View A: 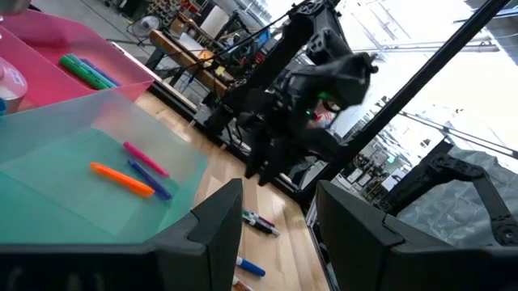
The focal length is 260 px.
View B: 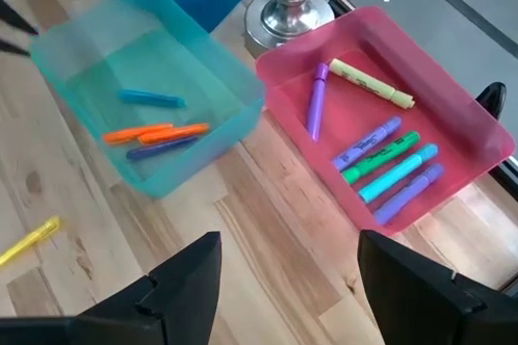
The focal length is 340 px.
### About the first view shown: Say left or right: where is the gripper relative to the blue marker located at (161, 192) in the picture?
right

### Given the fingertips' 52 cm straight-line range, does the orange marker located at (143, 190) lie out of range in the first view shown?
no

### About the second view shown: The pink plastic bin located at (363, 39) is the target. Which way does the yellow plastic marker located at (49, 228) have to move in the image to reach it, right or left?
right

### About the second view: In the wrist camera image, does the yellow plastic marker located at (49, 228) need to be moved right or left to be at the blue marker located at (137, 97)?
right

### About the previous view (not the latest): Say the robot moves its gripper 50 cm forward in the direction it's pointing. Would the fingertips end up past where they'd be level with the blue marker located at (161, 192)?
yes

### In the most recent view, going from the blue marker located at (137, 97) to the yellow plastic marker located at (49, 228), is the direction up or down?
down

